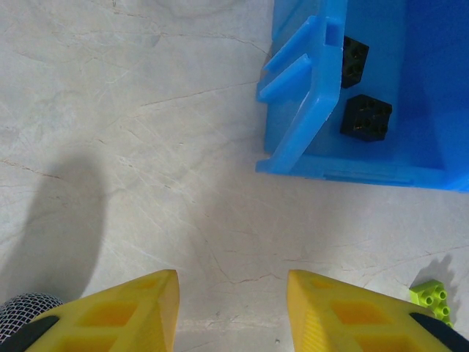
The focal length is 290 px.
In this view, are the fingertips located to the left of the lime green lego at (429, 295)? Yes
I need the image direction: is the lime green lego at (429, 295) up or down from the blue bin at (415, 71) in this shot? down
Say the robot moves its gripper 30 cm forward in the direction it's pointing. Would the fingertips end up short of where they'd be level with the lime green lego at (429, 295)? No
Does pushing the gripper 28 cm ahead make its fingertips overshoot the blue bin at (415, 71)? Yes
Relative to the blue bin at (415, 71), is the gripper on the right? No
